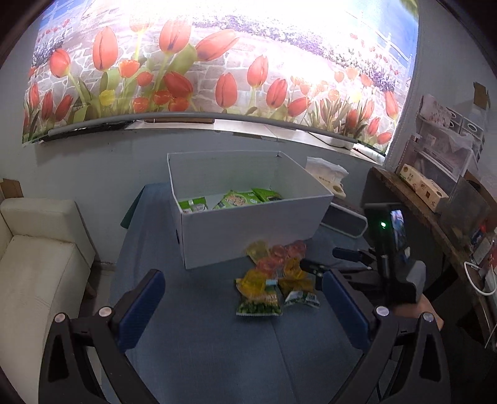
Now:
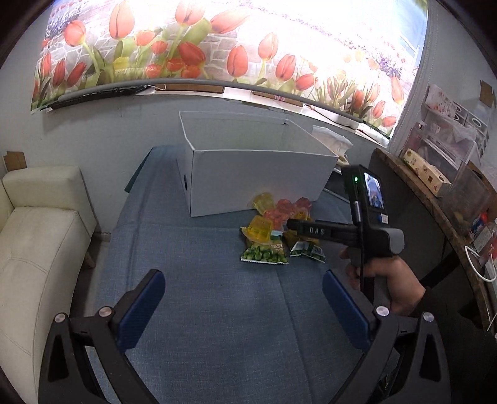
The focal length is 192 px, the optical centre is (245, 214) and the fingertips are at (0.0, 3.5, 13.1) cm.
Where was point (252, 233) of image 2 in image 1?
[246, 285]
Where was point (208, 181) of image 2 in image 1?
[199, 238]
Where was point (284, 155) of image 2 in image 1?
[278, 204]
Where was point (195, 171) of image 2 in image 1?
[186, 230]
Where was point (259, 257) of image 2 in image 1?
[253, 311]
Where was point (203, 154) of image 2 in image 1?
[191, 216]
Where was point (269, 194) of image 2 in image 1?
[262, 242]
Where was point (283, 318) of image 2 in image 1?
[278, 364]
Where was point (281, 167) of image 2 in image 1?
[273, 216]
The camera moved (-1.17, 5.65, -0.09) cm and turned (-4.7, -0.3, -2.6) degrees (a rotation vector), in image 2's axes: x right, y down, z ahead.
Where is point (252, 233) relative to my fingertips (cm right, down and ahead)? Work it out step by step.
Match in image 1: (246, 285)
Lens distortion: too large to triangulate
Depth ~ 26.9 cm
Right of the camera = (x - centre x) * depth / focal length = (252 - 245) * 26.9 / 192 = 1.0 cm
Down from the camera = (y - centre y) * depth / focal length = (233 - 214) * 26.9 / 192 = 2.7 cm
From the fingertips = (right, down, depth) - fingertips = (1.0, 2.7, 26.9) - (0.0, 3.5, 13.1) = (1.0, -0.8, 13.8) cm
Between the fingers? no
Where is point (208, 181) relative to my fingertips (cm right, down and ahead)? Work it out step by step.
Match in image 1: (199, 238)
Lens distortion: small
Corrected for the turn = (199, 238) rotated by (4.7, 0.3, 2.6) degrees = (200, 220)
Disparity in y = 220 - 181 = 39 px
Pixels from centre = 220 - 214 = 6 px
Depth = (focal length * move down - pixels from centre * move ahead) / disparity = (192 * 5.65 - 6 * (-0.09)) / 39 = (1084.8 - (-0.54)) / 39 = 1085.34 / 39 = 27.8 cm
Right of the camera ~ -5.5 cm
Down from the camera ~ -4.9 cm
From the fingertips = (right, down, depth) - fingertips = (-5.5, -4.9, 27.8) - (0.0, 3.5, 13.1) = (-5.5, -8.4, 14.7) cm
Between the fingers? no
